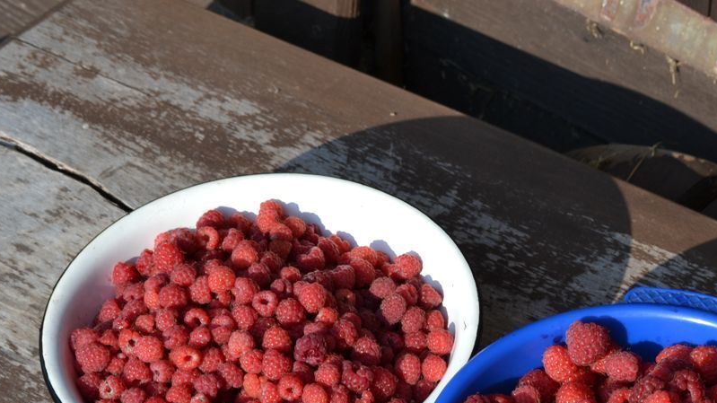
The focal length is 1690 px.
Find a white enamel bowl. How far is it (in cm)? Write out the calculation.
Pixel: (300, 201)
Endpoints: (51, 394), (472, 274)
Span in the image = √((472 − 51)² + (394 − 274)²) = 438 px
True span ≈ 28.7 cm
Depth = focal length × true span ÷ span in the image = 1690 × 28.7 ÷ 438 = 110.7 cm
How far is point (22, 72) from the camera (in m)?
1.394
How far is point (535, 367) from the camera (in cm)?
106.5
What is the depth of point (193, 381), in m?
1.060
